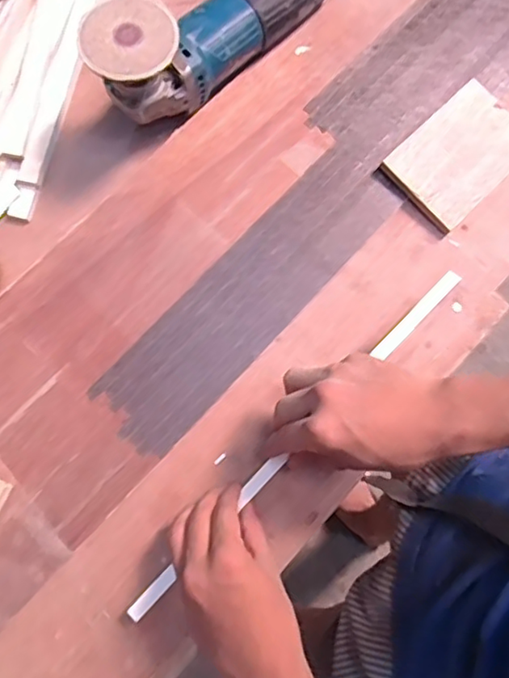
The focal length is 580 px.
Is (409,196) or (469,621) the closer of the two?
(469,621)

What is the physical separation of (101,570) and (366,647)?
272mm

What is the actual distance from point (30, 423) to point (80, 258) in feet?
0.49

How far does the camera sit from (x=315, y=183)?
0.54m

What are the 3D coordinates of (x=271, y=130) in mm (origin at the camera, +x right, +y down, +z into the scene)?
(16, -199, 548)

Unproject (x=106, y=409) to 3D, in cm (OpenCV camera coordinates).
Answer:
(-12.6, 6.0, 49.5)

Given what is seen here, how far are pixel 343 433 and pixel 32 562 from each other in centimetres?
28.0

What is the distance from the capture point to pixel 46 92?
54.8cm

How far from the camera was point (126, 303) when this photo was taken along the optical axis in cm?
51.2

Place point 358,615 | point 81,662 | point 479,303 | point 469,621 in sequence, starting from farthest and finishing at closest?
point 358,615 → point 479,303 → point 81,662 → point 469,621

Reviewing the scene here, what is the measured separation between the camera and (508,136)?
0.54m

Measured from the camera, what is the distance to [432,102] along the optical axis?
565 millimetres

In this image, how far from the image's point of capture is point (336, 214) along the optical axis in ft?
1.76

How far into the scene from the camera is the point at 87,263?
0.52 meters

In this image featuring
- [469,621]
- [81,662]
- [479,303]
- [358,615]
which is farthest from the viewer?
[358,615]

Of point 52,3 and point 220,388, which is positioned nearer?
point 220,388

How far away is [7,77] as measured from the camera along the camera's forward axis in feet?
1.79

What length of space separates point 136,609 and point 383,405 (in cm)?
25.1

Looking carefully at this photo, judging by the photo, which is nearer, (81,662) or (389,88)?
(81,662)

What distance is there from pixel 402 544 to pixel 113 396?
29.3cm

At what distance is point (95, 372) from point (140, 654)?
8.93 inches

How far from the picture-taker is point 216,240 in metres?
0.53

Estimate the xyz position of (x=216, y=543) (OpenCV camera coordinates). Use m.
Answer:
(-0.027, 0.142, 0.407)
